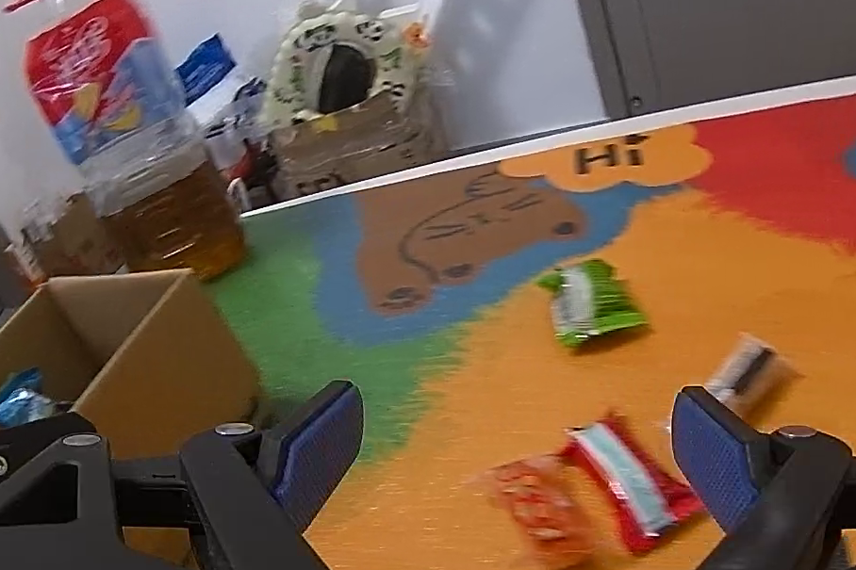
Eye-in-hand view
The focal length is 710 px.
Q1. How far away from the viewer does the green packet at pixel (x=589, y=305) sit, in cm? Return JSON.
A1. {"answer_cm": 34.8}

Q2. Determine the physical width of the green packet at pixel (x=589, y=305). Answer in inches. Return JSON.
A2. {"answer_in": 1.5}

